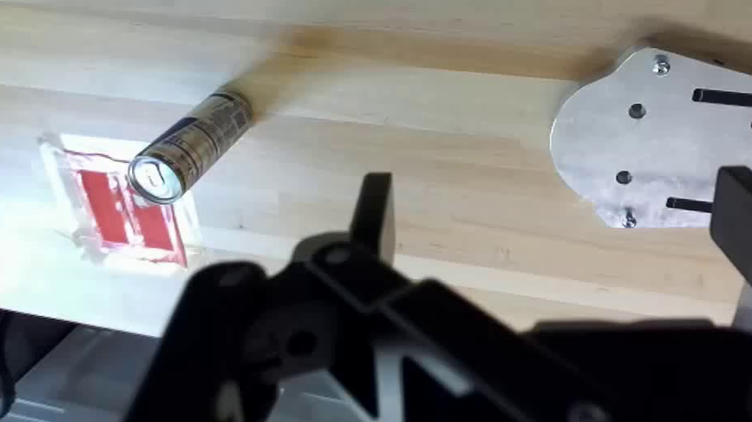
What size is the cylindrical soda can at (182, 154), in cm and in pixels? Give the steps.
True size ≈ 13.8 cm
Endpoints: (137, 193), (247, 100)
Size in pixels = √((247 - 137)² + (193 - 100)²) = 144 px
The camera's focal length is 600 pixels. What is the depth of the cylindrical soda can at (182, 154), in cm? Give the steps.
Distance = focal length · true size / size in pixels = 600 · 13.8 / 144 = 57.5 cm
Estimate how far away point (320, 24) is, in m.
0.562
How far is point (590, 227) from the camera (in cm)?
61.1
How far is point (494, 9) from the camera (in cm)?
52.0
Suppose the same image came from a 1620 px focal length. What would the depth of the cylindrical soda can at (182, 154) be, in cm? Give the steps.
Distance = focal length · true size / size in pixels = 1620 · 13.8 / 144 = 155.2 cm
